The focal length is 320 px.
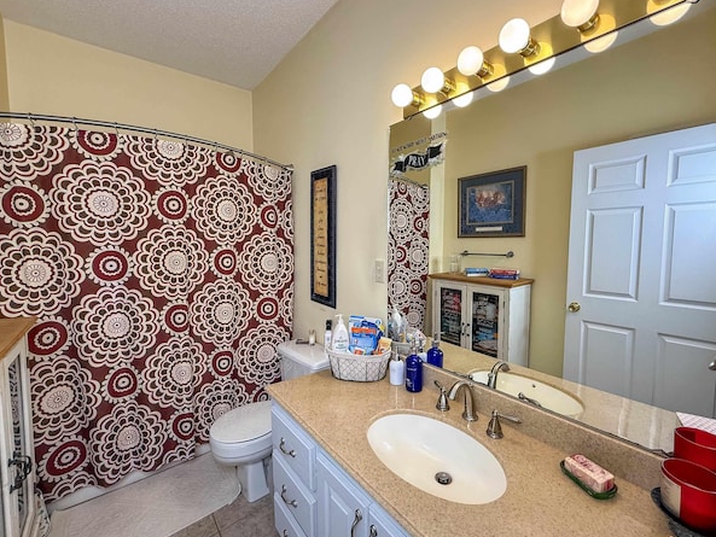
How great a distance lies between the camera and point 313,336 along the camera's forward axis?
6.65ft

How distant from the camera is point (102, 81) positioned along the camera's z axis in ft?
7.08

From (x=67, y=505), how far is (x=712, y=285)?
2833mm

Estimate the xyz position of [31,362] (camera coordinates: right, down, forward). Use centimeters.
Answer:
(-158, 46, 162)

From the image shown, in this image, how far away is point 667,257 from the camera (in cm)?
75

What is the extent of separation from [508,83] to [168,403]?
2.37 metres

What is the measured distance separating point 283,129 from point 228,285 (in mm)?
1166

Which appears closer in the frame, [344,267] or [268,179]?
[344,267]

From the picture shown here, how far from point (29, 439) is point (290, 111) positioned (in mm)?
2180

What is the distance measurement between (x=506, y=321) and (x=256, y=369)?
1769 millimetres

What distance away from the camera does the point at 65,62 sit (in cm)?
205

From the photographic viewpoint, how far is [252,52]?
7.06 ft

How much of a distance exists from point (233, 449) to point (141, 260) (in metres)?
1.14

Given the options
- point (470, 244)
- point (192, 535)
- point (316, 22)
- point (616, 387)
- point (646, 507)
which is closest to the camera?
point (646, 507)

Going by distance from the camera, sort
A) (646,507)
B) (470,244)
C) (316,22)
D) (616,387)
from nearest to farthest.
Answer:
1. (646,507)
2. (616,387)
3. (470,244)
4. (316,22)

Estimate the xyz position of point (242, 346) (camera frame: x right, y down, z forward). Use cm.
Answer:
(-78, 53, 220)

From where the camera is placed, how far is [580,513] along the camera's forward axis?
0.68 meters

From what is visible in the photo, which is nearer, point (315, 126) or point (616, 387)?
point (616, 387)

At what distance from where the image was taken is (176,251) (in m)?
1.94

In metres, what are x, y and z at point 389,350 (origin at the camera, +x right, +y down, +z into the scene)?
(0.14, 0.35, 1.38)

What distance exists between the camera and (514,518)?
2.23 feet

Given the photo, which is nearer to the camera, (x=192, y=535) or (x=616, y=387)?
(x=616, y=387)

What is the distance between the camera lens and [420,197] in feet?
4.52
